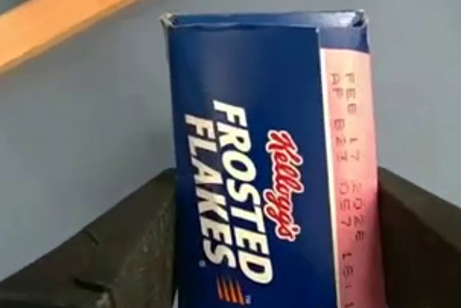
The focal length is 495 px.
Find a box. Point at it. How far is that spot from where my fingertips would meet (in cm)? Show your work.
Where the fingertips would meet: at (287, 193), depth ≈ 10.9 cm
Box: at (271, 238), depth ≈ 8.9 cm
Forward = object depth − fingertip depth = 8.9 − 10.9 = -2.0 cm
Right of the fingertips ≈ -0.5 cm
Down from the fingertips ≈ 0.5 cm
Distance = √(forward² + right² + down²) = √((-2.0)² + (-0.5)² + 0.5²) = 2.1 cm
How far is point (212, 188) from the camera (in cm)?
9.0
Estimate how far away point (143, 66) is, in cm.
22.7
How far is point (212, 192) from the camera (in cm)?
9.0
